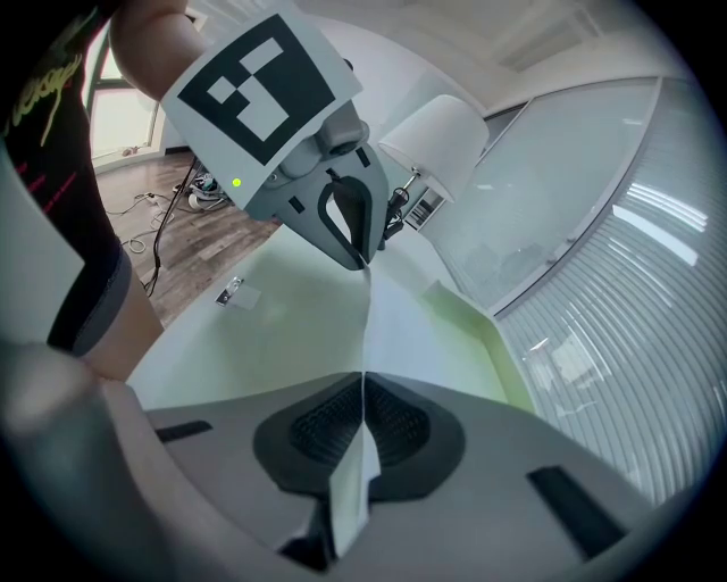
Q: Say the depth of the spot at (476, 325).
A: 0.347 meters.
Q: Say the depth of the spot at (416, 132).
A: 0.204 meters.
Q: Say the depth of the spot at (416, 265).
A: 0.479 meters.
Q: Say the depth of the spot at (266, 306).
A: 0.132 meters.
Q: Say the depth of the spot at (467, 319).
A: 0.339 meters.
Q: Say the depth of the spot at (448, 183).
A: 0.229 meters.
